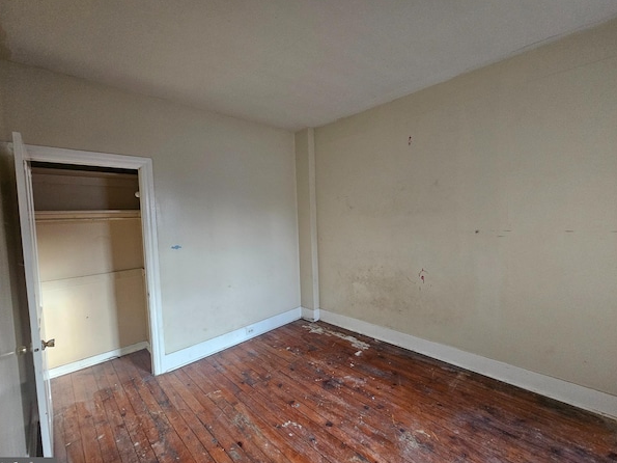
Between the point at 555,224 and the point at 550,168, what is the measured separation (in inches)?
17.0

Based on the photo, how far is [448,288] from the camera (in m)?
2.71

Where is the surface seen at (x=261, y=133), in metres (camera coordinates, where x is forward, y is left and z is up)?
(3.56, 0.60, 1.26)

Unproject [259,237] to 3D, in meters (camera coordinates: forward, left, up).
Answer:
(3.59, 0.64, -0.08)

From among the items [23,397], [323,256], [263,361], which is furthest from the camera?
[323,256]

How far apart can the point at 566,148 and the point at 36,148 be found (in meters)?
3.94

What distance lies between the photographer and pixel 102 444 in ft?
6.13

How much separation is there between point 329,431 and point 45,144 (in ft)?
9.84

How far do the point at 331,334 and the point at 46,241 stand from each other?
324 cm

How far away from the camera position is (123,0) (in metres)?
1.50

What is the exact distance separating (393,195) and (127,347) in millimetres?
3508

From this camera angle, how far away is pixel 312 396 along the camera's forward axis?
7.58 feet

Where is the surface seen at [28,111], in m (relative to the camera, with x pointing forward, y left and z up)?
(2.05, 2.08, 0.89)

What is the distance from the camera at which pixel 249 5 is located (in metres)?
1.57

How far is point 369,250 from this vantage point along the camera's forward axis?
11.0 ft

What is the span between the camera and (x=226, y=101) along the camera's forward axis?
2.81m

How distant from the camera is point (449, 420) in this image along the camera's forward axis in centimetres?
198

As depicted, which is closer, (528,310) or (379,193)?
(528,310)

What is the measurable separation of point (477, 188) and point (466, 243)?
1.67 ft

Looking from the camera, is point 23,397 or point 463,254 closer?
point 23,397

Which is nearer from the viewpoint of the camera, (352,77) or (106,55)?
(106,55)

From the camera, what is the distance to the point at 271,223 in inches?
146

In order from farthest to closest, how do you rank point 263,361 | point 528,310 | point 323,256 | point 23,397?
point 323,256
point 263,361
point 528,310
point 23,397
